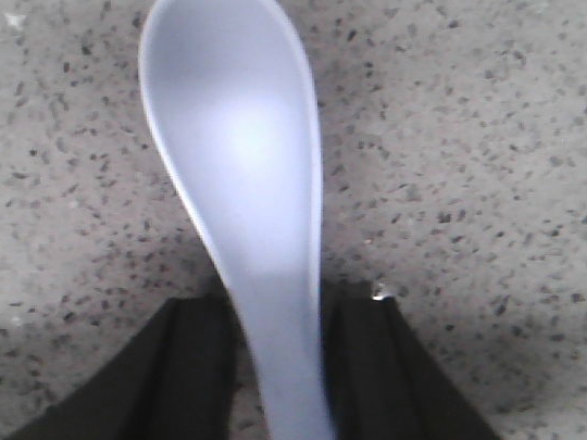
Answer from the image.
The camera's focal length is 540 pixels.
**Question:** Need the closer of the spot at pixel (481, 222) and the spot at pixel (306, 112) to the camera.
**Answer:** Comparing the spot at pixel (481, 222) with the spot at pixel (306, 112), the nearer to the camera is the spot at pixel (306, 112).

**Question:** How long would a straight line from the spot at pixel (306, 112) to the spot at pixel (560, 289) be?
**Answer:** Straight-line distance, the spot at pixel (306, 112) to the spot at pixel (560, 289): 8.2 centimeters.

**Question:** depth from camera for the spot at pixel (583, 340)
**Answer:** Along the camera's viewing axis, the spot at pixel (583, 340) is 13.9 centimeters out.

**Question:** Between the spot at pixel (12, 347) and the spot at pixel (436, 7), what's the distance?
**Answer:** The real-world distance between the spot at pixel (12, 347) and the spot at pixel (436, 7) is approximately 12.6 centimeters.

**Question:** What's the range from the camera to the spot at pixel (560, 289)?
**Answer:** Relative to the camera, the spot at pixel (560, 289) sits at a depth of 14.0 centimeters.

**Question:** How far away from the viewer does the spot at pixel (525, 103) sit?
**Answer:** The depth of the spot at pixel (525, 103) is 12.7 centimeters.

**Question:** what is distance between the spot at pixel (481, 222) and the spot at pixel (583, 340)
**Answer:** A straight line from the spot at pixel (481, 222) to the spot at pixel (583, 340) would be 3.9 centimeters long.

